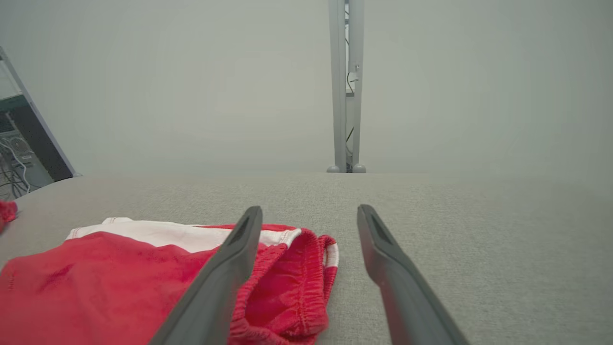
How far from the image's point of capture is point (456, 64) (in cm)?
52.6

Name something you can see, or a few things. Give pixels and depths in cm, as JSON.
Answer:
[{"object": "waistband", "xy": [287, 288], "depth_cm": 18.6}]

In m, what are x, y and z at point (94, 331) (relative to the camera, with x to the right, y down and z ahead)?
(-0.154, 0.103, 0.166)

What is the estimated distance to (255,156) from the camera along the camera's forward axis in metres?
0.73

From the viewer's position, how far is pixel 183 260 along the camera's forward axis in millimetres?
222

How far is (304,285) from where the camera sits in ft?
0.61

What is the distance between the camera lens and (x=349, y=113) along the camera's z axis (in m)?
0.63

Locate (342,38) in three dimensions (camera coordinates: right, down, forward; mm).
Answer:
(86, -354, 542)

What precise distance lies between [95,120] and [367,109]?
33.48 inches

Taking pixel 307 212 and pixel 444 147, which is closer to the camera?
pixel 307 212

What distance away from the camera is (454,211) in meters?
0.28

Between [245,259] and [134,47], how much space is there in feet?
2.61

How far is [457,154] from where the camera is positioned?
633 millimetres

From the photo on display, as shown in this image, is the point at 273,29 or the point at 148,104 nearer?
the point at 273,29

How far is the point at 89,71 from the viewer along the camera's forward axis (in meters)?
0.66

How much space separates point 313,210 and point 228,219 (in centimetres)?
10.8

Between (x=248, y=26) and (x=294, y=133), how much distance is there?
27.8 centimetres

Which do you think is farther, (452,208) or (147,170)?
(147,170)
